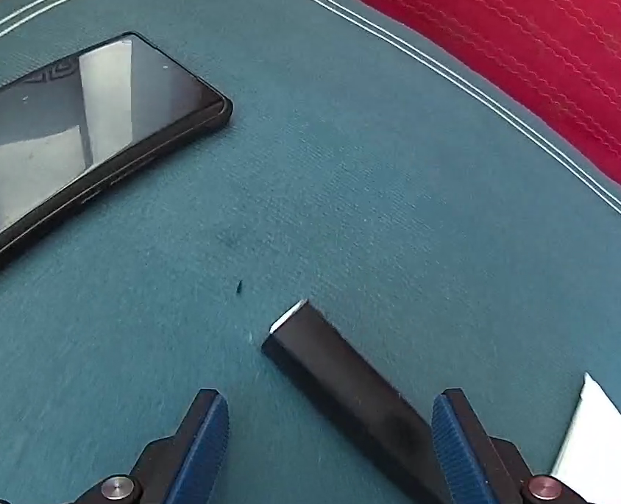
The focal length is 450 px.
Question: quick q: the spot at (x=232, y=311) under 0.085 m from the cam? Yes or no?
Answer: No.

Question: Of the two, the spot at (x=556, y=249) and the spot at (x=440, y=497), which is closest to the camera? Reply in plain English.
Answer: In the depth comparison of the spot at (x=556, y=249) and the spot at (x=440, y=497), the closer one is the spot at (x=440, y=497).

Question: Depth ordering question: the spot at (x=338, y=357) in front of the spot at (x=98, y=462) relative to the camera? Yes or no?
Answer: No.

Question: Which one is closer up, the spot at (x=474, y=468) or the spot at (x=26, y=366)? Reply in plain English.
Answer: Of the two, the spot at (x=474, y=468) and the spot at (x=26, y=366), the one nearest the camera is the spot at (x=474, y=468).

